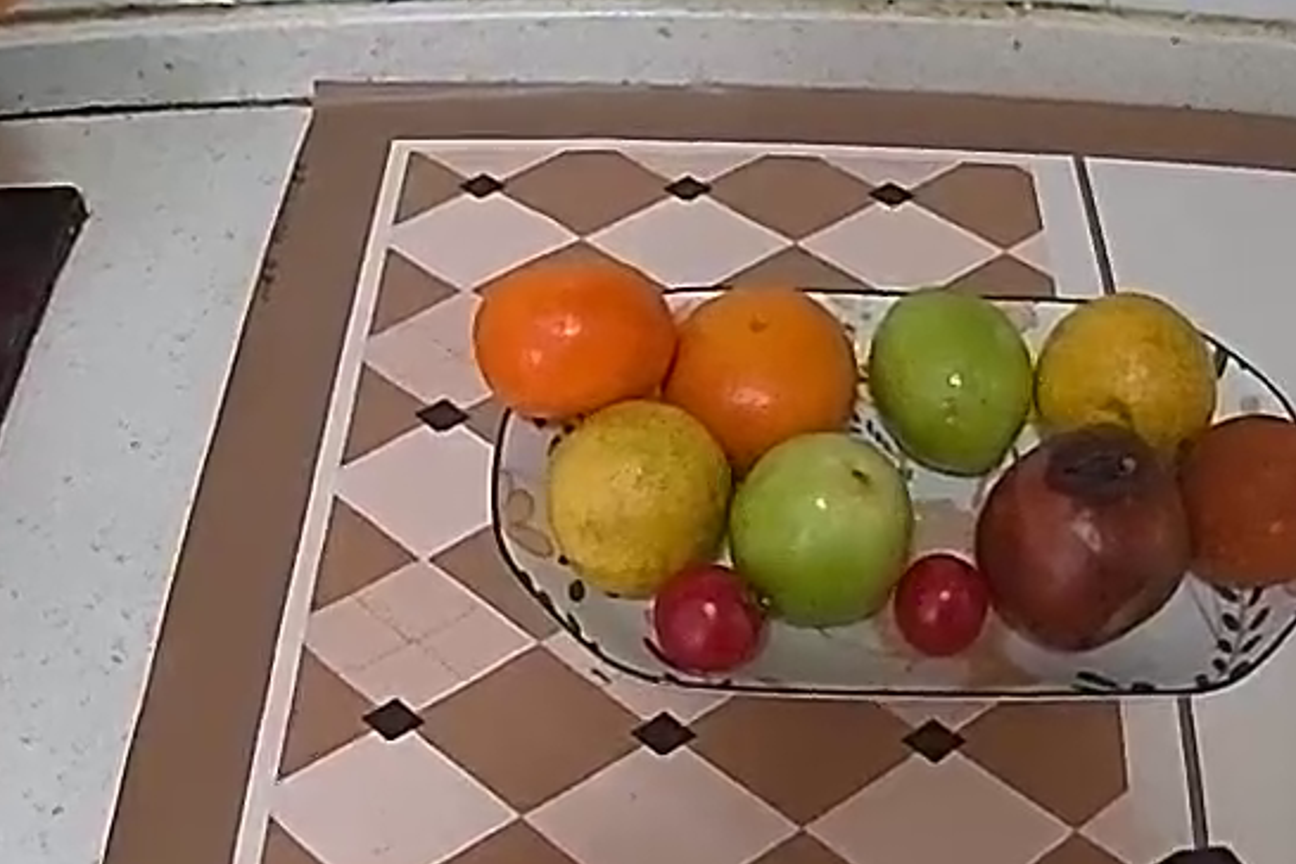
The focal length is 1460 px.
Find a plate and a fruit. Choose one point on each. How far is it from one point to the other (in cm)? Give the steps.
Plate: at (1214, 637), depth ≈ 42.1 cm
Fruit: at (950, 369), depth ≈ 44.8 cm
Gap across the image ≈ 11.9 cm
Depth gap = 44.8 − 42.1 = 2.7 cm
Total distance = √(gap across the image² + depth gap²) = √(11.9² + 2.7²) = 12.2 cm
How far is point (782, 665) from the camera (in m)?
0.433
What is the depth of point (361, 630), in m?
0.469
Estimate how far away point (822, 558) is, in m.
0.410
